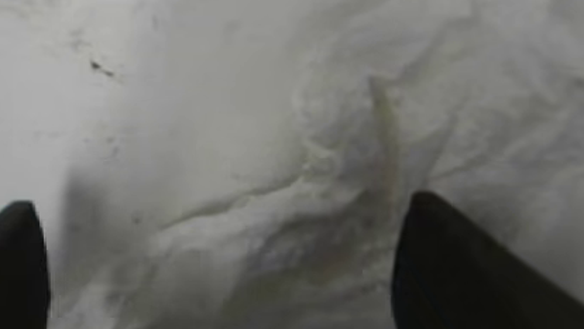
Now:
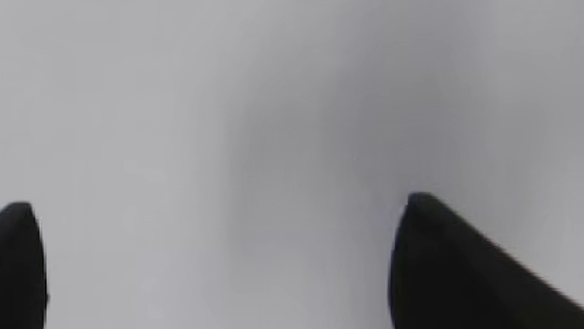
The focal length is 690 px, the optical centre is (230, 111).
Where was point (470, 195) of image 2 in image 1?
out of view
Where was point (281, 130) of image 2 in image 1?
out of view
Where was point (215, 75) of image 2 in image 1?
out of view
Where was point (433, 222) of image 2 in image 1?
on the gripper
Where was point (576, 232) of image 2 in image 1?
out of view
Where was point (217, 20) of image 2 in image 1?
out of view
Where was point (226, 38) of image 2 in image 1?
out of view
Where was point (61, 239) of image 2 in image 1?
out of view
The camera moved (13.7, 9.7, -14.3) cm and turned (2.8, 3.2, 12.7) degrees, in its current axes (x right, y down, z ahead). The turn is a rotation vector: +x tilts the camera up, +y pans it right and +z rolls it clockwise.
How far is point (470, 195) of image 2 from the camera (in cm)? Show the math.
Match in image 1: out of view, so can't triangulate
Depth by eye ≈ 33.2 cm
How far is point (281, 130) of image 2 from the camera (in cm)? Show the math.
Match in image 1: out of view, so can't triangulate
Depth by eye ≈ 31.6 cm
